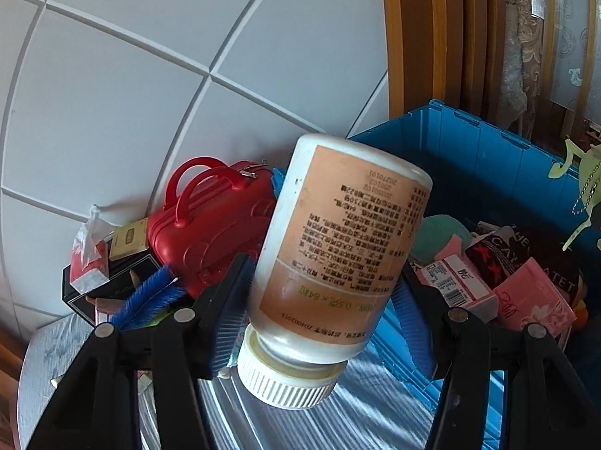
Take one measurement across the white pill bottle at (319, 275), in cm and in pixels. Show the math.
Actual size ≈ 4.4 cm
Opposite edges: (260, 256), (388, 298)
Size in the image = √((388 - 260)² + (298 - 256)²) = 135 px
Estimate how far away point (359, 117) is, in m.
0.79
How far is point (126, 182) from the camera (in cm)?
53.7
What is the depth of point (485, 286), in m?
0.30
